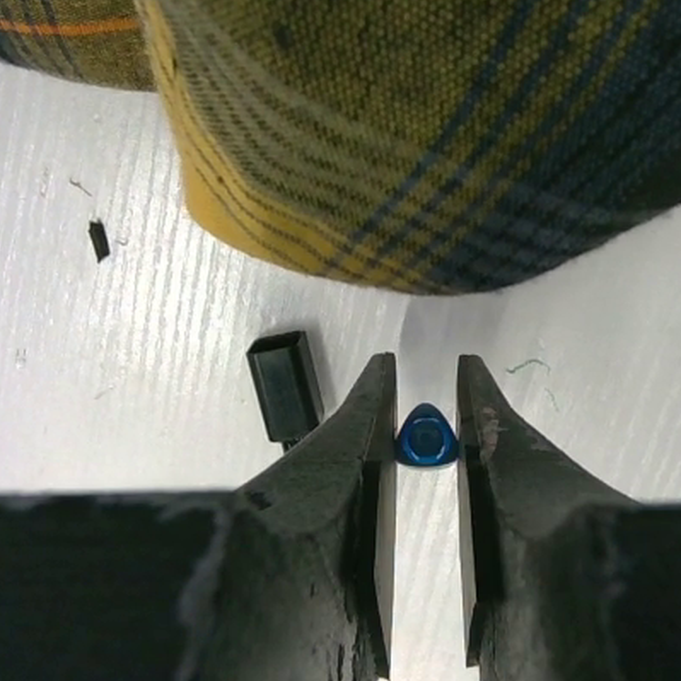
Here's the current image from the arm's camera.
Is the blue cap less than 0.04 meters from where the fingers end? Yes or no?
Yes.
